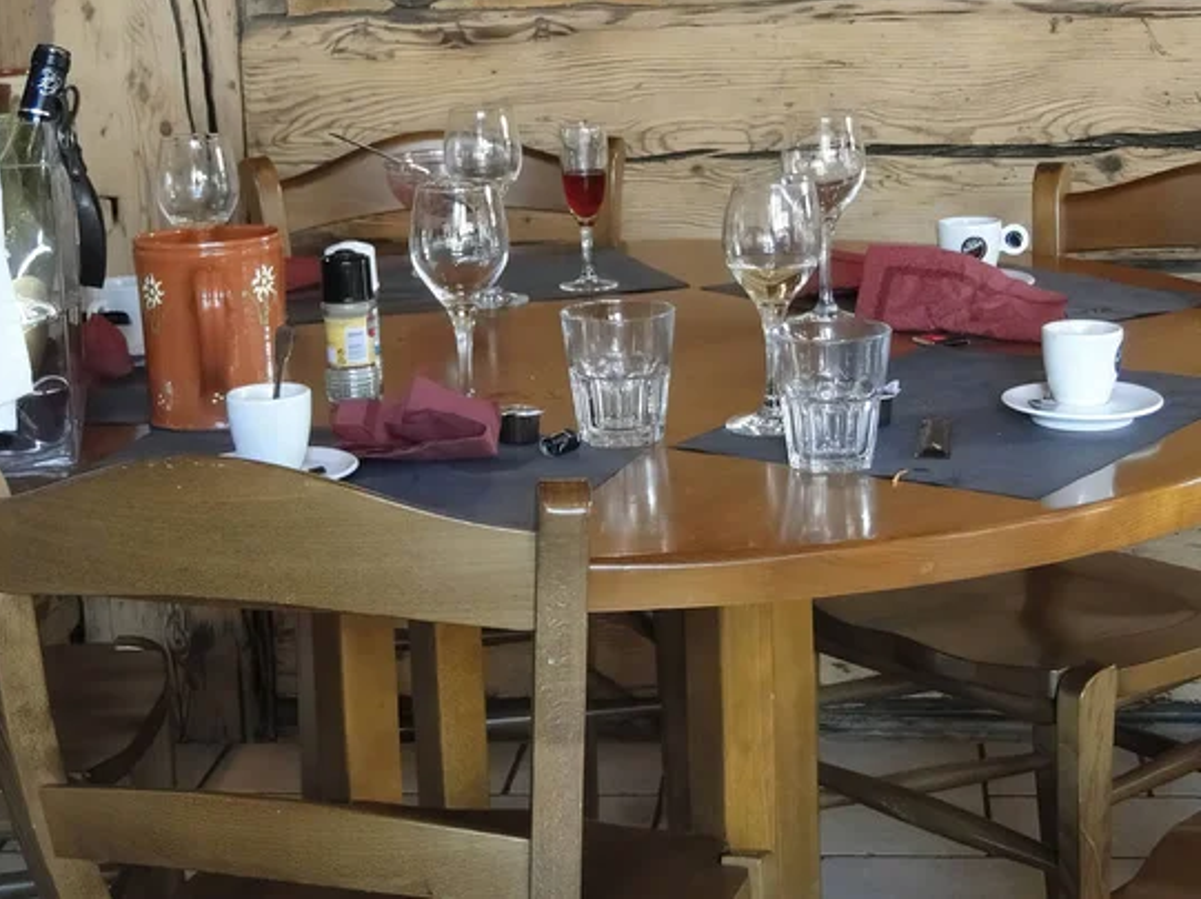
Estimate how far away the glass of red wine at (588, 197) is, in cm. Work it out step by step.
Endpoints: (588, 122), (587, 293)
Actual size ≈ 19.7 cm
Size in the image = √((588 − 587)² + (293 − 122)²) = 171 px
Focal length ≈ 1830 px
Depth = focal length × actual size / size in the image = 1830 × 19.7 / 171 = 210.8 cm
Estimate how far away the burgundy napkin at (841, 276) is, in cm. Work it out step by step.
Endpoints: (797, 295), (864, 248)
Actual size ≈ 8.8 cm
Size in the image = √((864 − 797)² + (295 − 248)²) = 82 px
Depth = focal length × actual size / size in the image = 1830 × 8.8 / 82 = 196.4 cm
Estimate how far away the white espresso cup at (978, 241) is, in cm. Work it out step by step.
Endpoints: (937, 226), (1028, 249)
Actual size ≈ 10.3 cm
Size in the image = √((1028 − 937)² + (249 − 226)²) = 94 px
Depth = focal length × actual size / size in the image = 1830 × 10.3 / 94 = 200.5 cm
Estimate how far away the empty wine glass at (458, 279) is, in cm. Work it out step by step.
Endpoints: (462, 180), (462, 390)
Actual size ≈ 18.7 cm
Size in the image = 390 − 180 = 210 px
Depth = focal length × actual size / size in the image = 1830 × 18.7 / 210 = 163.0 cm
